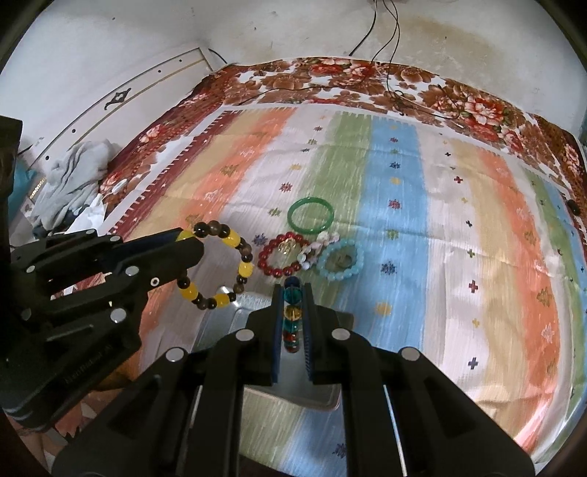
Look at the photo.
range to the floral blanket at (367,81):
0.680 m
measured distance the floral blanket at (367,81) to the spot at pixel (126,224):
0.909 m
more distant: the spot at pixel (115,288) or the spot at pixel (442,312):
the spot at pixel (442,312)
